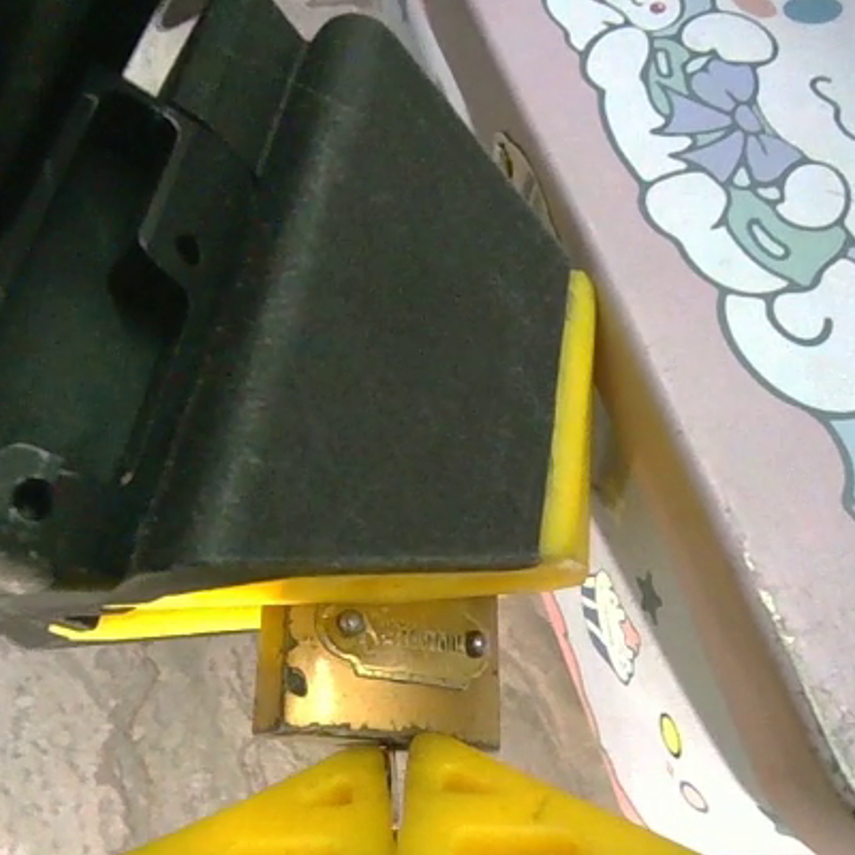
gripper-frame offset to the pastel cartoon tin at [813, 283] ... right: 0.05 metres, up: 0.05 metres, forward: 0.03 metres
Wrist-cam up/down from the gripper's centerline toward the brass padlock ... up
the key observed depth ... 0.09 metres
